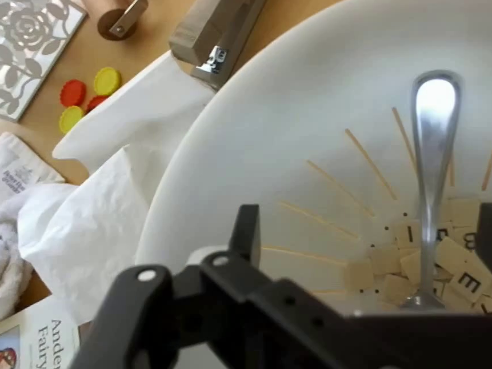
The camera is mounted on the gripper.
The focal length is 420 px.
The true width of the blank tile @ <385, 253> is 1.9 centimetres.
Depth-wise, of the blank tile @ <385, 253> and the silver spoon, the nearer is the silver spoon.
